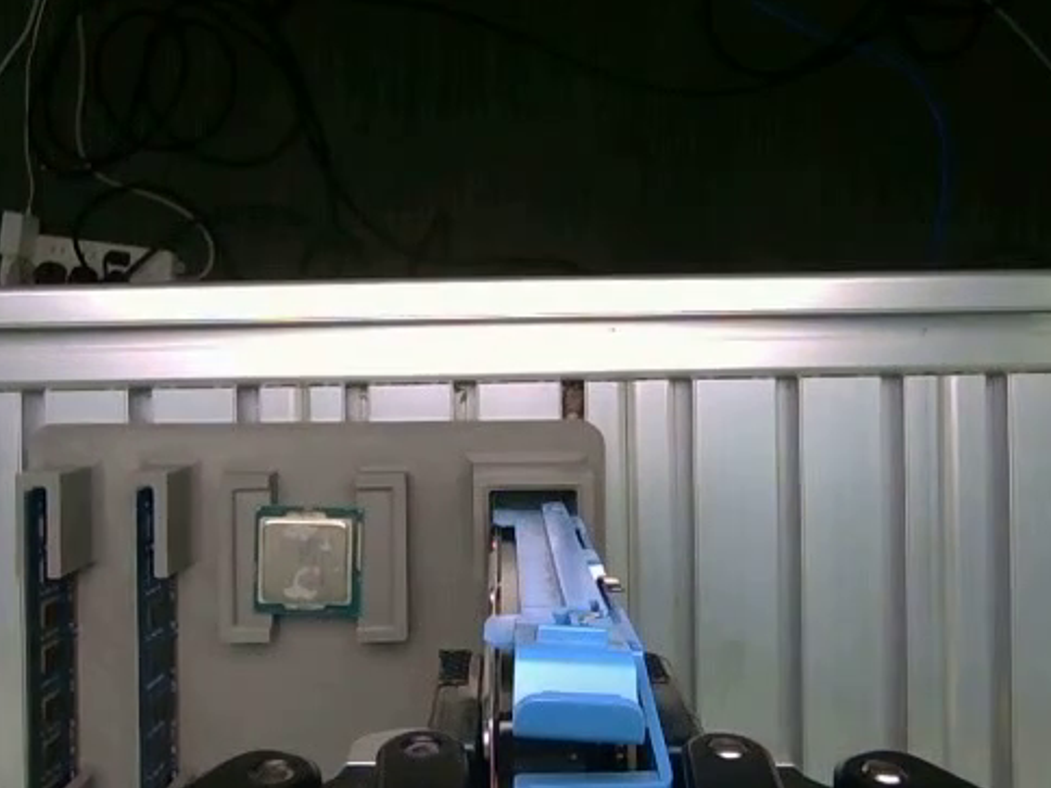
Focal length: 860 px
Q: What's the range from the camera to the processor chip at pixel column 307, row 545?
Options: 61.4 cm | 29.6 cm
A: 29.6 cm
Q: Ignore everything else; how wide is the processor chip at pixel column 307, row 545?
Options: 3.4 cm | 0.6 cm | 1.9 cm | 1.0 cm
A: 3.4 cm
